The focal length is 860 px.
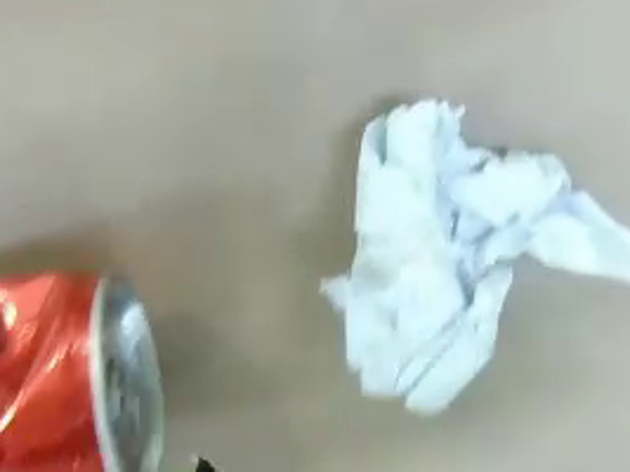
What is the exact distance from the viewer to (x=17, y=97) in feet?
0.648

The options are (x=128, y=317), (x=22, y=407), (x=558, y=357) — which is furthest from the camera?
(x=558, y=357)

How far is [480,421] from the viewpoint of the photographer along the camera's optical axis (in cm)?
21.3

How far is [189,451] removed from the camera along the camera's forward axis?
0.214 meters

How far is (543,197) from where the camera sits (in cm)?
18.2

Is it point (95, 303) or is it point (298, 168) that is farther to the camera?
point (298, 168)

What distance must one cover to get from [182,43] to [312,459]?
0.108m

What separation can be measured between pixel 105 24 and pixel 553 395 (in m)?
0.145

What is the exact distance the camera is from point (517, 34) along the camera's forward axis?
19.6 centimetres

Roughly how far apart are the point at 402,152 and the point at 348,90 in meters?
0.027

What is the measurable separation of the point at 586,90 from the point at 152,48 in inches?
4.10

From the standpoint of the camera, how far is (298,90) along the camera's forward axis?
0.198 meters

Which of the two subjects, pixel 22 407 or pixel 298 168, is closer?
pixel 22 407

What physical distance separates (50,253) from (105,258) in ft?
0.045

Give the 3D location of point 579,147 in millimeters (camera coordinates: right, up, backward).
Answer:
(64, 22, -201)

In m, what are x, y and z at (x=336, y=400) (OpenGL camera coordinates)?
(0.005, -0.041, -0.212)

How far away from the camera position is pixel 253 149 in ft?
0.658

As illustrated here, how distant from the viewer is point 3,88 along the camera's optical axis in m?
0.197

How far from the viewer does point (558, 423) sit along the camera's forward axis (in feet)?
0.702

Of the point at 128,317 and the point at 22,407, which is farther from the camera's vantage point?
the point at 128,317

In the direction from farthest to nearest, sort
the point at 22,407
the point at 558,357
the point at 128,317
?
the point at 558,357
the point at 128,317
the point at 22,407

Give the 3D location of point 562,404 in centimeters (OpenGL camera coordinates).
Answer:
(6.4, -4.4, -21.3)

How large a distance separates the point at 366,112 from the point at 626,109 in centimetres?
6.4
